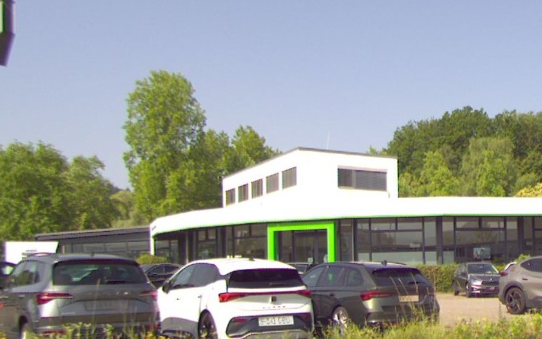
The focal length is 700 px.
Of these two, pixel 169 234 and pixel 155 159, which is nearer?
pixel 169 234

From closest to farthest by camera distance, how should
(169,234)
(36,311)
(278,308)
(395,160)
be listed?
(36,311)
(278,308)
(169,234)
(395,160)

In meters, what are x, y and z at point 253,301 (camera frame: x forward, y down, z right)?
(11.34, 2.02, -0.27)

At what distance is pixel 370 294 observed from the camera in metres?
12.1

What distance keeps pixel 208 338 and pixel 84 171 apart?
2382 inches

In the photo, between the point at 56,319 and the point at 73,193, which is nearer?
the point at 56,319

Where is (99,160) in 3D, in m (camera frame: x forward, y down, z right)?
(70.99, -0.53, -15.48)

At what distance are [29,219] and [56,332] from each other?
56.1 meters

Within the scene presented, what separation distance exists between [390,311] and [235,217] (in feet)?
93.5

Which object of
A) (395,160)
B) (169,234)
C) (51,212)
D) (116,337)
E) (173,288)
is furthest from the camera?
(51,212)

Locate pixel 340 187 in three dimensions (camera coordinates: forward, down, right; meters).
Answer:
(55.88, 1.34, 5.51)

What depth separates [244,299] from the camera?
11.3 meters

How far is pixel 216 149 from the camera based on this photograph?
2974 inches

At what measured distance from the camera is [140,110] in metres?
75.6

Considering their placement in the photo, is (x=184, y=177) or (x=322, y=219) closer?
(x=322, y=219)

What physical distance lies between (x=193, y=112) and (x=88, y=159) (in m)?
10.8

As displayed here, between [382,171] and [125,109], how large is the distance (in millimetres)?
28529

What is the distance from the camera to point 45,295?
1006 centimetres

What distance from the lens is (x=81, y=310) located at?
33.4ft

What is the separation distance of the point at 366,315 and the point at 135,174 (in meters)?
61.7

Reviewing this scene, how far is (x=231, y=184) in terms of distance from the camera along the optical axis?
6906cm

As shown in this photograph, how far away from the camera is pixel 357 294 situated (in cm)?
1218

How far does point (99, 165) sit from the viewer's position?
7068 cm
